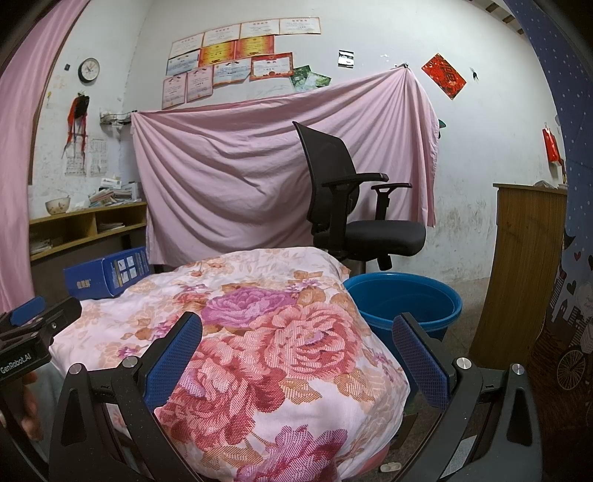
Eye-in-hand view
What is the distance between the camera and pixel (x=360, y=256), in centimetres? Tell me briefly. From the lens, pixel (x=360, y=256) is about 80.2 cm away.
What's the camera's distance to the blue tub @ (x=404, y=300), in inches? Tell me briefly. Measured from the camera, the blue tub @ (x=404, y=300) is 20.5 in away.
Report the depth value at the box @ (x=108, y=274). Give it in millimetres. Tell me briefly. From the viewpoint of this photo, the box @ (x=108, y=274) is 316 mm away.
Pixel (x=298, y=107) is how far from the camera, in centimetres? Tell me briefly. The camera sees pixel (x=298, y=107) at a depth of 112.7 cm.
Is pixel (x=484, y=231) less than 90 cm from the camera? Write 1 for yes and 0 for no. 0
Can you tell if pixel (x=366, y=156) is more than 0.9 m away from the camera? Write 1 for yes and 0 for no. 1
